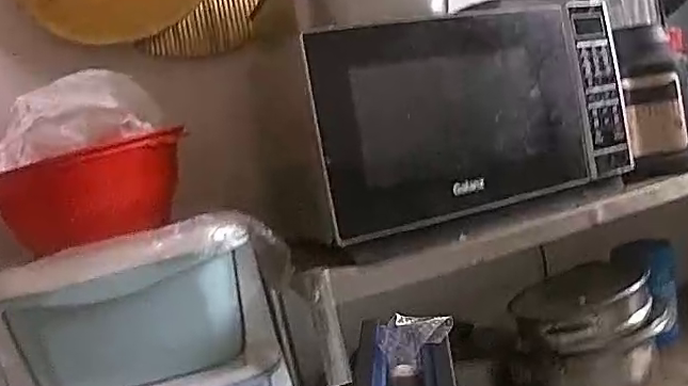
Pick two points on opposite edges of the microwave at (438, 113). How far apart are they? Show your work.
Physical span: about 25.7 cm
Edges: (423, 18), (456, 218)
Apparent span = sqrt((456 - 423)^2 + (218 - 18)^2) = 203 px
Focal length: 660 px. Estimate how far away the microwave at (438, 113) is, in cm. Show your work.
Distance = focal length * physical span / apparent span = 660 * 25.7 / 203 = 83.6 cm
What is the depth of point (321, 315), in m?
0.733
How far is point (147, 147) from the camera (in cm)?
74.4
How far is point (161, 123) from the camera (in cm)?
80.4
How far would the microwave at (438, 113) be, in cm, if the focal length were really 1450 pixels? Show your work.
Distance = focal length * physical span / apparent span = 1450 * 25.7 / 203 = 183.6 cm
